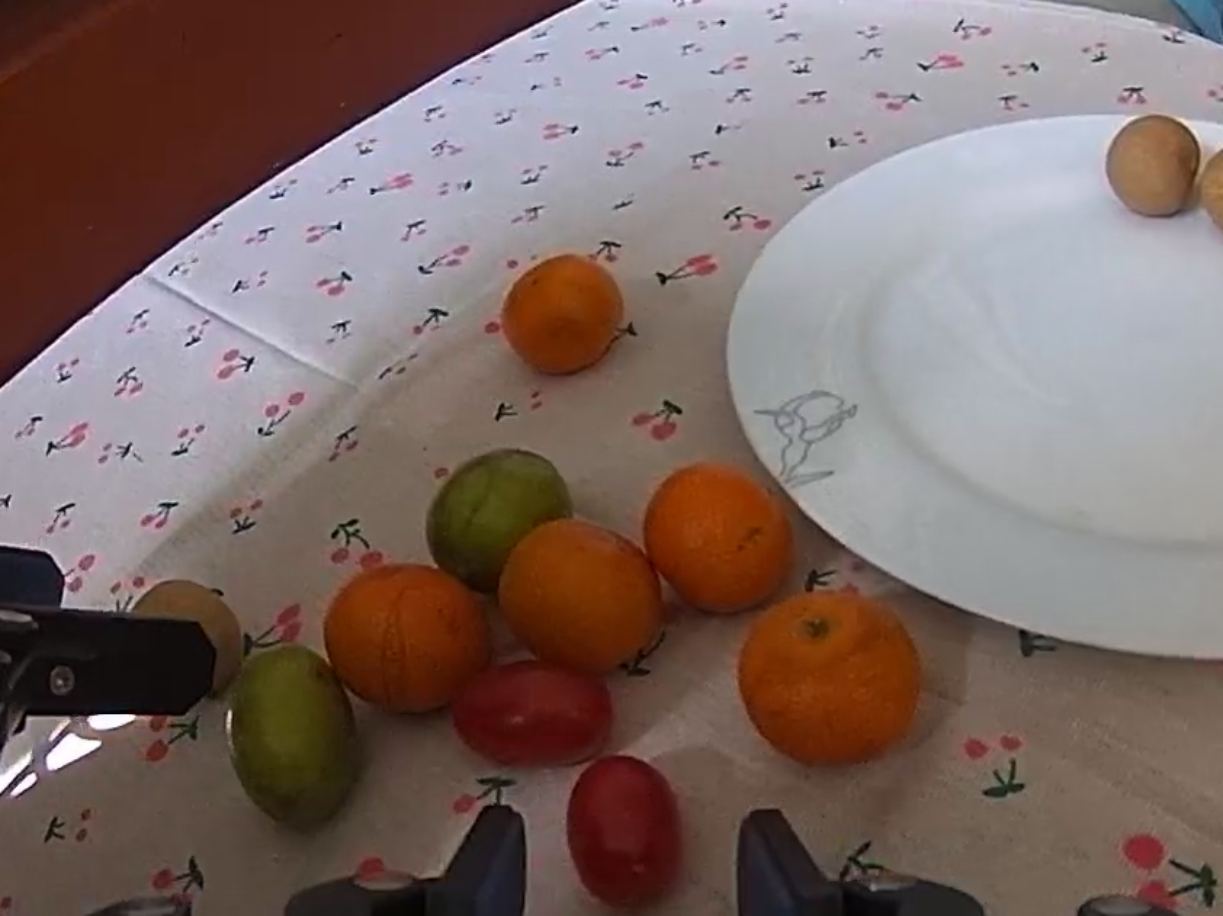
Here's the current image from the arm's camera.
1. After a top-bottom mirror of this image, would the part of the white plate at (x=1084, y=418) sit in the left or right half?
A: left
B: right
B
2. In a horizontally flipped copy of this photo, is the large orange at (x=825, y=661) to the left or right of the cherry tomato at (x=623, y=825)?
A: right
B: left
B
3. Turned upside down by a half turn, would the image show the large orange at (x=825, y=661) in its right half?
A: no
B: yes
A
